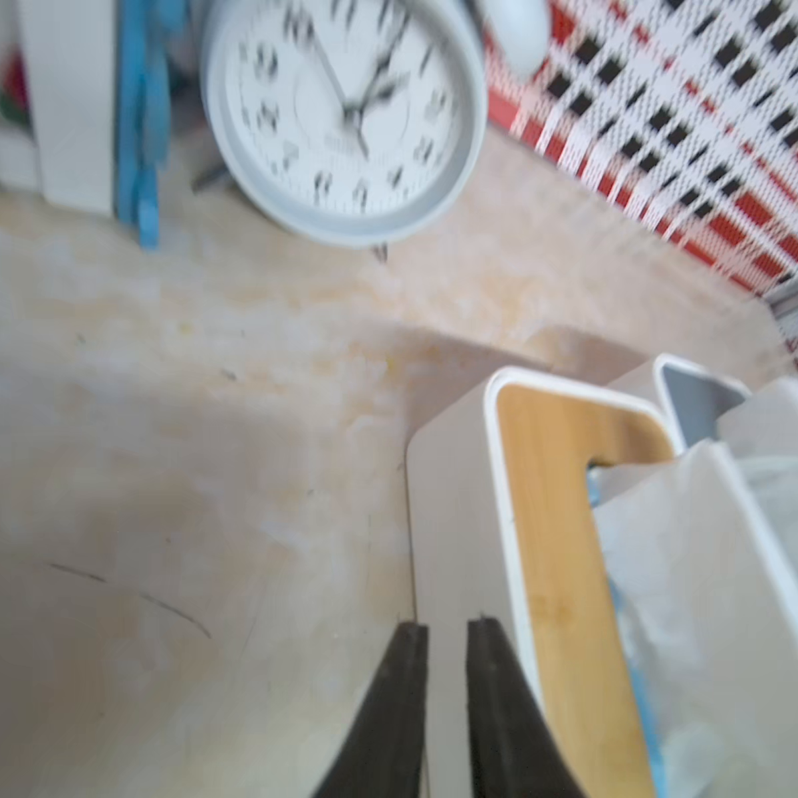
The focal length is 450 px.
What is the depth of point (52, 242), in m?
0.15
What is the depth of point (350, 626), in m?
0.16
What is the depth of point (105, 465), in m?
0.14
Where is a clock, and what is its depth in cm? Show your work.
Pixel: (341, 87)
Edge pixels: (209, 123), (485, 123)
Apparent size = 485 - 209 = 276 px
True size ≈ 10.0 cm
Depth = focal length × true size / apparent size = 450 × 10.0 / 276 = 16.3 cm
